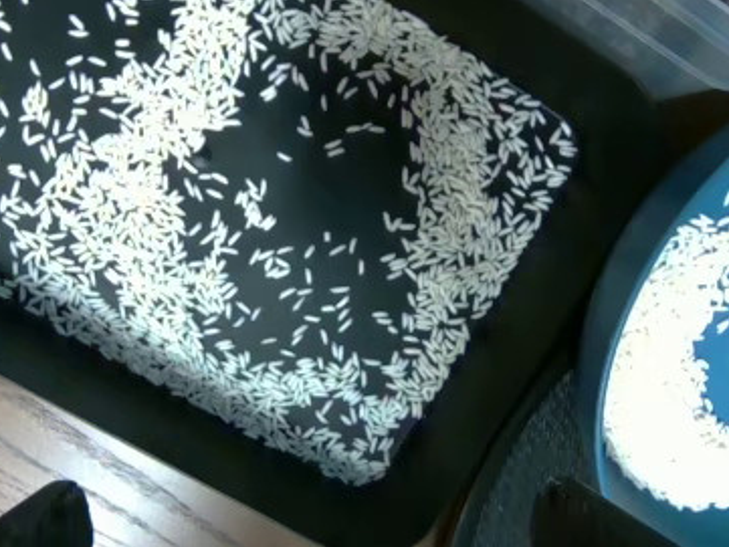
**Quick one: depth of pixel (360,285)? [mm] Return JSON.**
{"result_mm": 254}

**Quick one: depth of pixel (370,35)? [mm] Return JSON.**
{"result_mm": 243}

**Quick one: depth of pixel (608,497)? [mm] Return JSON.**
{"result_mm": 246}

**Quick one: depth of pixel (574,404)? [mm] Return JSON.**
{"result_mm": 270}

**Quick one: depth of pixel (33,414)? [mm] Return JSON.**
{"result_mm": 245}

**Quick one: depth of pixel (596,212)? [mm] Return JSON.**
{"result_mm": 254}

